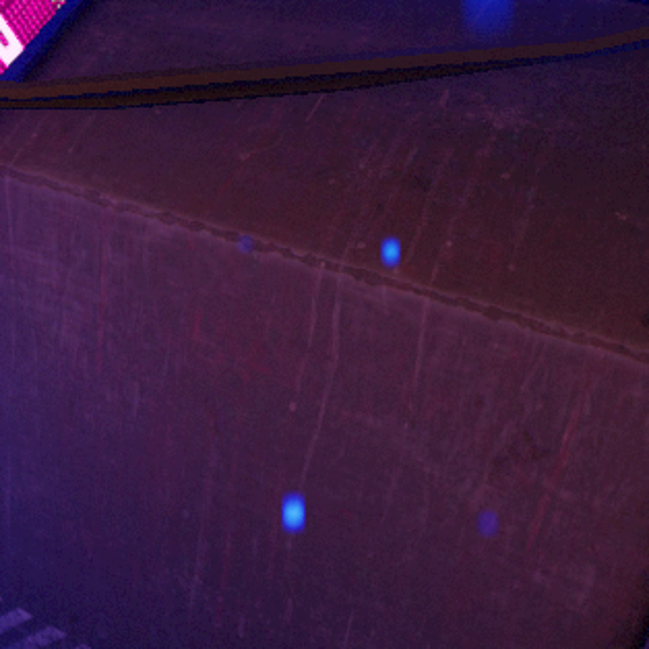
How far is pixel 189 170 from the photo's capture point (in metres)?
4.75

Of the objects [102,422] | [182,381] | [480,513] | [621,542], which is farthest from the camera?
[102,422]

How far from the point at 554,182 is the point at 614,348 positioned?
1174 mm

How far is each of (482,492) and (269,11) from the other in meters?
4.10

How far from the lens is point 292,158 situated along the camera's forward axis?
4613mm

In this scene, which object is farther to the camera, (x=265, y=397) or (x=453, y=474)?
(x=265, y=397)

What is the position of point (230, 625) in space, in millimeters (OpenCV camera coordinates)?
(-742, 2408, 5168)

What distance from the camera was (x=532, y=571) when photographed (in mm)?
3906

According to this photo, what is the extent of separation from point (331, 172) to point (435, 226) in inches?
33.4

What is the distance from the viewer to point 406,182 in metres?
4.30

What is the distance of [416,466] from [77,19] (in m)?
4.81

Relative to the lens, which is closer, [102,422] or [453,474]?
[453,474]

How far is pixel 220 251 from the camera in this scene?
14.5ft

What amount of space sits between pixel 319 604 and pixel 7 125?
14.5 feet

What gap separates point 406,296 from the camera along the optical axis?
390 cm

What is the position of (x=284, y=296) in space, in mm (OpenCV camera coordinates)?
(-250, -167, 4274)

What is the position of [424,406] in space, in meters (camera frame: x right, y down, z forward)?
(0.62, 0.51, 3.99)

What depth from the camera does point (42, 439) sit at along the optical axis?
5.66 meters

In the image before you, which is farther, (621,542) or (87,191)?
(87,191)

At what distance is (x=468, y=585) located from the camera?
13.5ft

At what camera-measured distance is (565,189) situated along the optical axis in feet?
13.2

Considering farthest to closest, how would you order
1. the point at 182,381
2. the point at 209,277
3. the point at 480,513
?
the point at 182,381, the point at 209,277, the point at 480,513

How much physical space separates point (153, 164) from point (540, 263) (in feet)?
9.15
